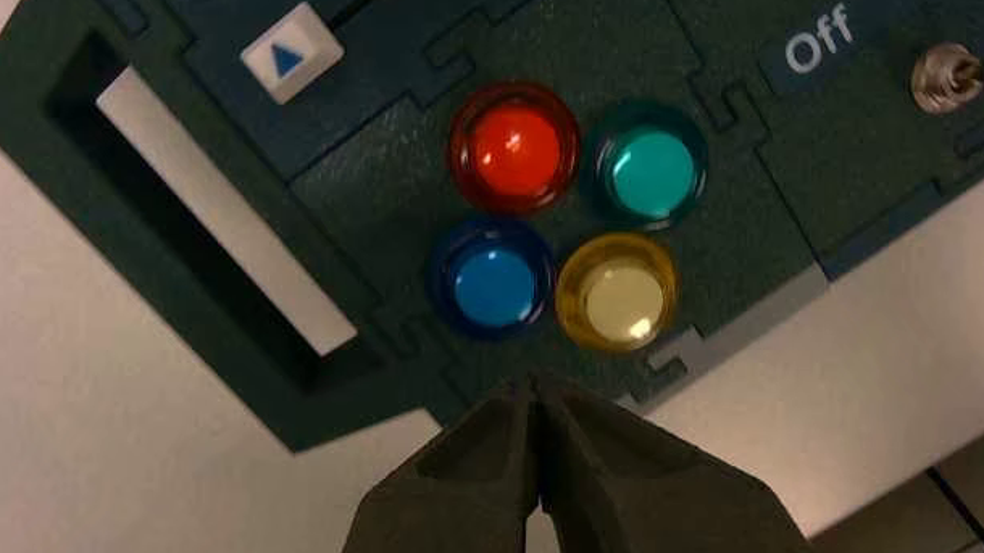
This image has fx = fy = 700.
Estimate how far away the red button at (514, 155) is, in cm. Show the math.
Physical size ≈ 3.1 cm
Opposite edges: (514, 81), (514, 213)
Size in pixels = 213 - 81 = 132 px
Distance from the camera = focal length · physical size / size in pixels = 700 · 3.1 / 132 = 16.4 cm
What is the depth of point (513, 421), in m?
0.109
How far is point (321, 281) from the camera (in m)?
0.176
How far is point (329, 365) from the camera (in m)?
0.196
